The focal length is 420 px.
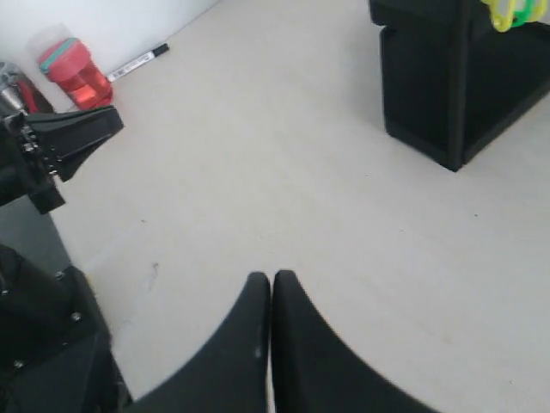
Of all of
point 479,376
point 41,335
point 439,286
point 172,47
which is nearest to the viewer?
point 479,376

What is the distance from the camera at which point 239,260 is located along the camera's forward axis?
0.489m

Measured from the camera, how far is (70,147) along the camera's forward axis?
0.385m

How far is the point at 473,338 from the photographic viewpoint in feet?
1.171

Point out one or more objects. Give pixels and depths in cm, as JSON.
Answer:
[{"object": "red container", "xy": [73, 73], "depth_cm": 73.7}, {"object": "marker pen", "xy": [137, 62], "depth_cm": 88.4}]

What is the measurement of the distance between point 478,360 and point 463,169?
204 millimetres

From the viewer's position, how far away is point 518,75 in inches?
19.76

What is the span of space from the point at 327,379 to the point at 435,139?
450 millimetres

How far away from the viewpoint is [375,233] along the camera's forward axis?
17.79 inches

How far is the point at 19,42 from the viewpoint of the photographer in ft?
2.483

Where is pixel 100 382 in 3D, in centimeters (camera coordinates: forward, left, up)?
(43.5, 17.6, -19.8)

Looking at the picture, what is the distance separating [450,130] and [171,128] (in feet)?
1.470

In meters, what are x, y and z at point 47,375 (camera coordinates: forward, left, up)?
(0.437, 0.231, -0.192)

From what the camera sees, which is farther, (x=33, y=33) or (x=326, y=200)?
(x=33, y=33)

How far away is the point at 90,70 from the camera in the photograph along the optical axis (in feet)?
2.520

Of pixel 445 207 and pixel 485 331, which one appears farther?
pixel 445 207

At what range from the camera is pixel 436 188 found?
463 millimetres

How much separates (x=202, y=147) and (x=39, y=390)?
1.200 feet
